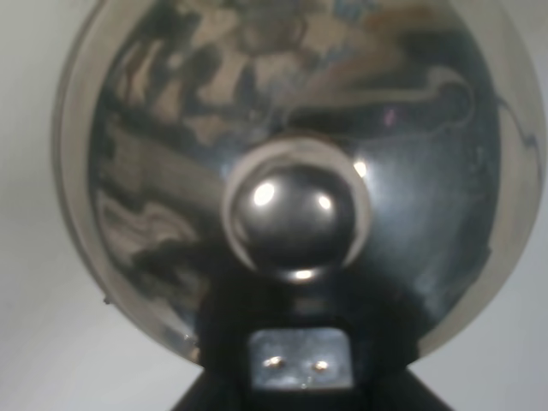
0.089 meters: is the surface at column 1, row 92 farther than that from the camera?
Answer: Yes
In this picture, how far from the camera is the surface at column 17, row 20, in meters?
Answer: 0.154 meters
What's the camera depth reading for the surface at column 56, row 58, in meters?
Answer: 0.168 meters
